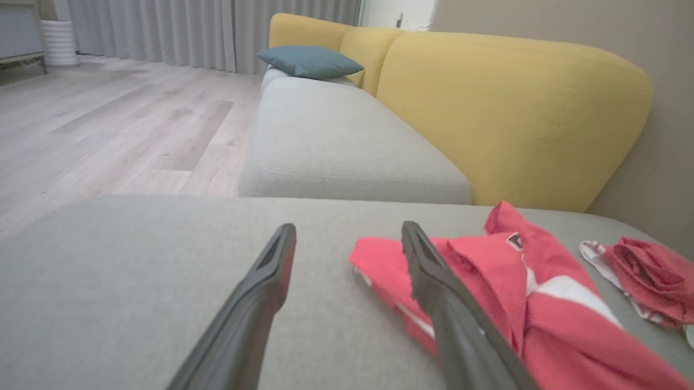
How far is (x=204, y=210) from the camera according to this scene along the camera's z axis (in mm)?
351

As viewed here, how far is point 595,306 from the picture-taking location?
16.4 cm

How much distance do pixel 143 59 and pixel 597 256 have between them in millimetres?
4117

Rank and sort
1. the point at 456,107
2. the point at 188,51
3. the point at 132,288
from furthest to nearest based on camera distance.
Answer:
the point at 188,51, the point at 456,107, the point at 132,288

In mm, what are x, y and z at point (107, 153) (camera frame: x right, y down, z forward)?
(-1040, -184, 1144)

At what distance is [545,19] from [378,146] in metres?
0.80

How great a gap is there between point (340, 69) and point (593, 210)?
4.549ft

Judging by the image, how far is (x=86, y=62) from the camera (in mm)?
2561

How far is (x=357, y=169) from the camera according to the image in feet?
1.96

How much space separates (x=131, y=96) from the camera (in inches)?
73.28

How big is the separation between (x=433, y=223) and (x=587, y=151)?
47.4 cm

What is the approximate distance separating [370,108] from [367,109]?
1.72 inches

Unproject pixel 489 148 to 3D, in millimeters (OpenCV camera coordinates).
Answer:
(365, -120, 690)

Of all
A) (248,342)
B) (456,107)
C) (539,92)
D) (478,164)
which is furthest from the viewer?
(456,107)

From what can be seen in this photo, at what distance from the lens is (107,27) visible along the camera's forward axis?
282.3cm

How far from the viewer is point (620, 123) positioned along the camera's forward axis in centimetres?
56.8

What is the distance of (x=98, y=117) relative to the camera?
4.783ft

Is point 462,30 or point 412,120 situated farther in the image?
point 462,30

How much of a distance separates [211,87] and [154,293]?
2663mm

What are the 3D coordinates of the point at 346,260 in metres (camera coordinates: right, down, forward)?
(0.000, 0.072, 0.295)

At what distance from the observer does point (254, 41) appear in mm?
3215

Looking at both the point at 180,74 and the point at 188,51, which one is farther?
the point at 188,51

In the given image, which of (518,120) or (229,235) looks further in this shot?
(518,120)
